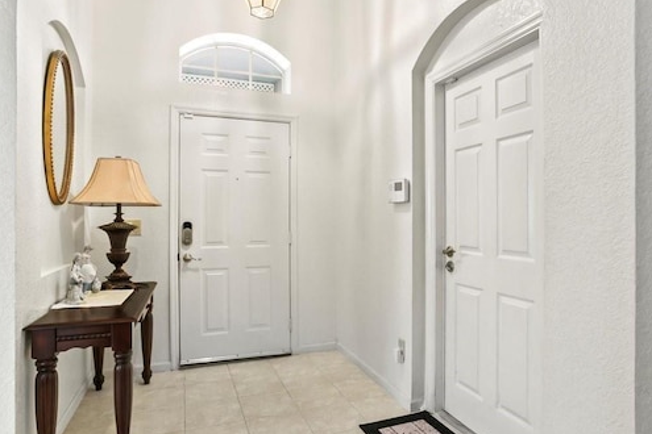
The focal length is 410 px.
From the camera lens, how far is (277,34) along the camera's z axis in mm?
3511

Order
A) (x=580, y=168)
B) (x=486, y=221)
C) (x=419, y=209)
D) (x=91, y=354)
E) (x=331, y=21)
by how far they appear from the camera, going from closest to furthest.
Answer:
(x=580, y=168) → (x=486, y=221) → (x=419, y=209) → (x=91, y=354) → (x=331, y=21)

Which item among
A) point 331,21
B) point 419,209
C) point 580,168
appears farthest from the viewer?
point 331,21

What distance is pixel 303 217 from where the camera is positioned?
11.7 feet

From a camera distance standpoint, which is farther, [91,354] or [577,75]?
[91,354]

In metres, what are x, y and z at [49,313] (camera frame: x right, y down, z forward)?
(-1.30, 0.46, 2.00)

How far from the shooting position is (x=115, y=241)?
2759 millimetres

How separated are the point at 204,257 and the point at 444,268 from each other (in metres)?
1.90

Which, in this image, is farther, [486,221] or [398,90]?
[398,90]

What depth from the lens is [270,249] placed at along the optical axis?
3.50 metres

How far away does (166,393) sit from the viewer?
2.78 m

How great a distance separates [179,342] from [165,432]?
3.32 feet

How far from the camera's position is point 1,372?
167cm

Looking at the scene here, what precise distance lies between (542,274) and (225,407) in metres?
2.01

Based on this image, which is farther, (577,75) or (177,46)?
(177,46)

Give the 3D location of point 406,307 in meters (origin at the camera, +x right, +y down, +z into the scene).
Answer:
(0.51, 0.57, 2.55)

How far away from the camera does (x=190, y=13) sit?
10.8 feet

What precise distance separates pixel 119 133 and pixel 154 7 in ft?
3.31

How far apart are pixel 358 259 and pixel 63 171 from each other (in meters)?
2.02

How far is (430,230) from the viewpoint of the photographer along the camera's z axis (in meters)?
2.41

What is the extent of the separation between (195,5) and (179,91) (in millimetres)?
695

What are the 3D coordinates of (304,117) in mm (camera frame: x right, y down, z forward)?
(-175, -856, 3576)

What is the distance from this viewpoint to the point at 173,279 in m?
3.20
